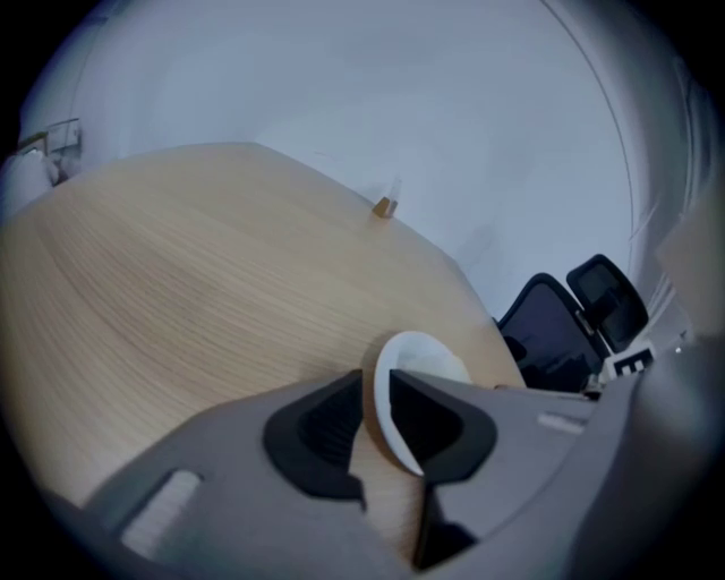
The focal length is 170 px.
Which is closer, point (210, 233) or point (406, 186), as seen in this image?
point (210, 233)

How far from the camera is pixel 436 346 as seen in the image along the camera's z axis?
0.20 meters

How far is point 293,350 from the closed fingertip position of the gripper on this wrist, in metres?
0.07

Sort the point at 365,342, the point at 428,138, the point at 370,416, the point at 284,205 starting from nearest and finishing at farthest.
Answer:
the point at 370,416, the point at 365,342, the point at 284,205, the point at 428,138

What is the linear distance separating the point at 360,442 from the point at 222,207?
300mm

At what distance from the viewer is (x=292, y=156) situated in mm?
467

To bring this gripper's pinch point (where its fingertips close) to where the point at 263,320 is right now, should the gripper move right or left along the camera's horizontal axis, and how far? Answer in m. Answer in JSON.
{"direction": "left", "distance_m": 0.094}

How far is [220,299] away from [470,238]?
0.81 meters

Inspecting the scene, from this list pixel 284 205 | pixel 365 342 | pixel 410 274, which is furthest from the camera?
pixel 410 274

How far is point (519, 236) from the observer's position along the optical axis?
2.069 ft

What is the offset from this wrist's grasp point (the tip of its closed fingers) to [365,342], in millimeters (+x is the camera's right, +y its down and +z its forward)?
(-9, 3, 62)

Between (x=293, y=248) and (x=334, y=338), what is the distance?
125 millimetres

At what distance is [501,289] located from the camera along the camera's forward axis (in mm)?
828

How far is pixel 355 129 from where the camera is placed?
422mm

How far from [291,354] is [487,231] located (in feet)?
2.71

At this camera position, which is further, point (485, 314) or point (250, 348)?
point (485, 314)

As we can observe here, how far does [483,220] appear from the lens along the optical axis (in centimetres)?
60.1

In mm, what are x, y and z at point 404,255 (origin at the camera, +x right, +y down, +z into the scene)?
(90, -78, 393)

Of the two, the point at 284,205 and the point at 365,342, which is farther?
the point at 284,205

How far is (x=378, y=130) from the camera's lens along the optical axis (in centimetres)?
42.6

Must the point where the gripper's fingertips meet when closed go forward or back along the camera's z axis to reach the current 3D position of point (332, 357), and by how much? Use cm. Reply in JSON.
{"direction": "forward", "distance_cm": 3.2}

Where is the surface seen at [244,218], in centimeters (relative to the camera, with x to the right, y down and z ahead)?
(-16.1, -9.3, 18.7)

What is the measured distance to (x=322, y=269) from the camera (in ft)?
0.69

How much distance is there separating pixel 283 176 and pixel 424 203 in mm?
473

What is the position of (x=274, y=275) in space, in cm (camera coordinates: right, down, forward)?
(-9.4, -1.3, 16.2)

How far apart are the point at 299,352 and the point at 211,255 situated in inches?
5.07

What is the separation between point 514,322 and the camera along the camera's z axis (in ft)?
1.90
